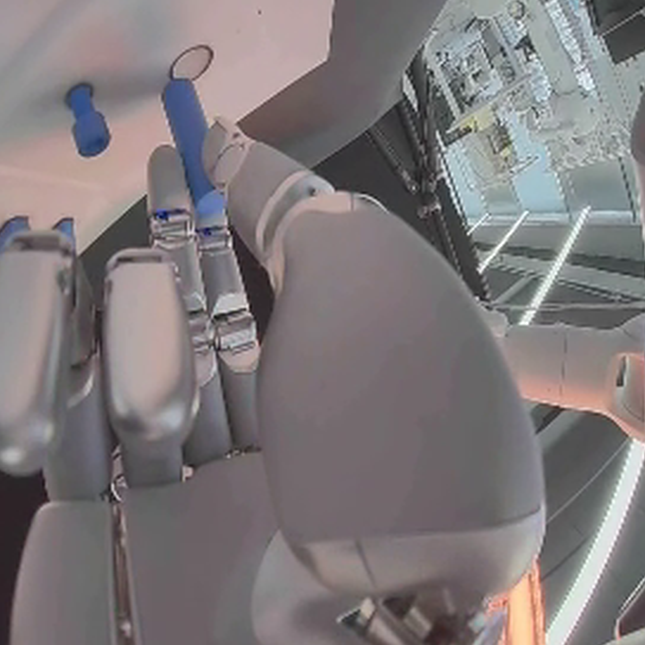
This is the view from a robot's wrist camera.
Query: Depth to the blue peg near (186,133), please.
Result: roughly 11.6cm
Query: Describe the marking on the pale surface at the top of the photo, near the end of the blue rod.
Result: There is a thin, dark ring outlined on the surface.
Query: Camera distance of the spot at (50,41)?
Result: roughly 5.8cm
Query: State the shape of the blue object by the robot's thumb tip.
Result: A long, thin rod.
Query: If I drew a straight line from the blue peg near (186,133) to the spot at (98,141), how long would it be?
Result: roughly 3.9cm
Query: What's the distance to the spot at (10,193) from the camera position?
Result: roughly 9.8cm
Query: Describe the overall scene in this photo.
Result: A grey robotic hand with jointed fingers fills much of the view, with its thumb and fingertips near a blue rod by a pale surface. Another blue piece sits on the pale surface nearby. On the right, a robot arm and a room with bright strips of light can be seen in the background.
